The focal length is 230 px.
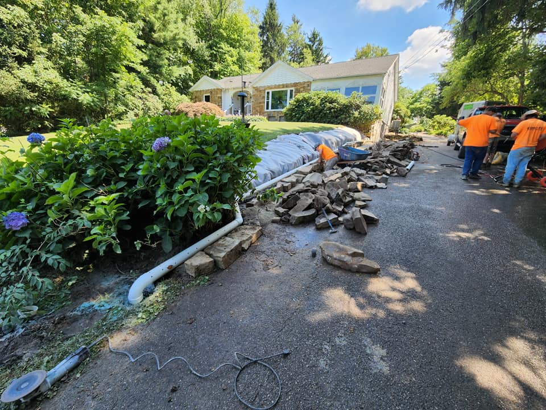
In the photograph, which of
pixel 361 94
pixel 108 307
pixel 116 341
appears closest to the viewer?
pixel 116 341

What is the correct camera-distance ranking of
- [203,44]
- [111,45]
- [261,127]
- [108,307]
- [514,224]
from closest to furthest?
1. [108,307]
2. [514,224]
3. [261,127]
4. [111,45]
5. [203,44]

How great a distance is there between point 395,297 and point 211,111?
1681 cm

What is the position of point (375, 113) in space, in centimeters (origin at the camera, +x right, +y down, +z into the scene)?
(689, -617, 1526)

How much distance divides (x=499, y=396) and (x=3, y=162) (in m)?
4.63

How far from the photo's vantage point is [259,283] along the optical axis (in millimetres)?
2514

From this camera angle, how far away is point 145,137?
107 inches

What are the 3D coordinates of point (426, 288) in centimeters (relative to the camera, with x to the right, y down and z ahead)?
(164, 89, 243)

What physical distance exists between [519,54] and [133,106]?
76.2 feet

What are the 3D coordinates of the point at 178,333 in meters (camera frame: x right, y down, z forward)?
(-0.80, 1.09, 1.92)

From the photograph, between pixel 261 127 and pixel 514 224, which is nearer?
pixel 514 224

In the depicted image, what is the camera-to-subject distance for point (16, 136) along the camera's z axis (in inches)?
506

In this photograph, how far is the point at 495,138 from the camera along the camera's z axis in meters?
7.90

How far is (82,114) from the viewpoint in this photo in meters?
15.0

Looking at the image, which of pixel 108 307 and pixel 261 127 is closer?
pixel 108 307

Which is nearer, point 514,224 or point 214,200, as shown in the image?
point 214,200

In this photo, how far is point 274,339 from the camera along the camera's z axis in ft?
6.13

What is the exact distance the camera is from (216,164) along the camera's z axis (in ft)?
8.55

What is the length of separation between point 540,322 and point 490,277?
2.03 ft

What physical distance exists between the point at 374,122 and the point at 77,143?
16648 millimetres

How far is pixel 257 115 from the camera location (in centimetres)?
2141

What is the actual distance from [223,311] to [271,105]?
2276 cm

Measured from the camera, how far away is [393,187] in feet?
19.6
